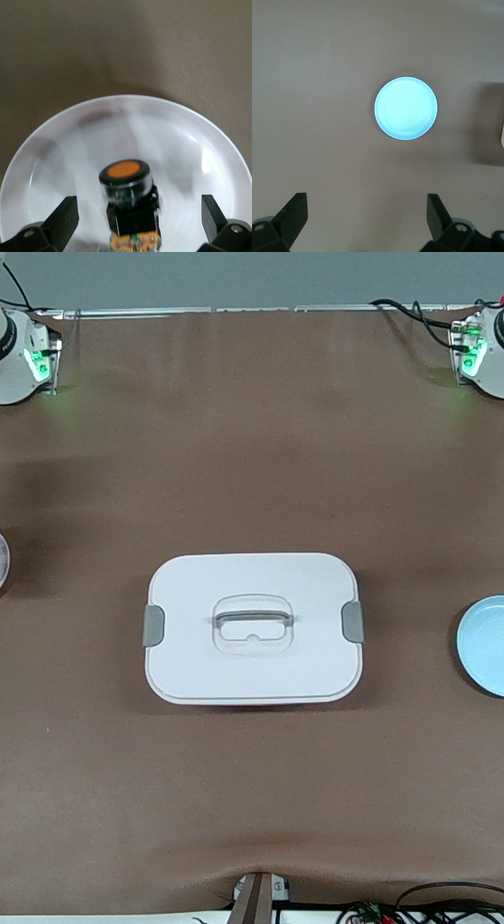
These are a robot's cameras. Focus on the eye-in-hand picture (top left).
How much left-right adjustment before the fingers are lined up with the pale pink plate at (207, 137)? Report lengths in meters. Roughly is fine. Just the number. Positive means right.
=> 0.05
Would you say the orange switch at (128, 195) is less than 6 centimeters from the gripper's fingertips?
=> yes
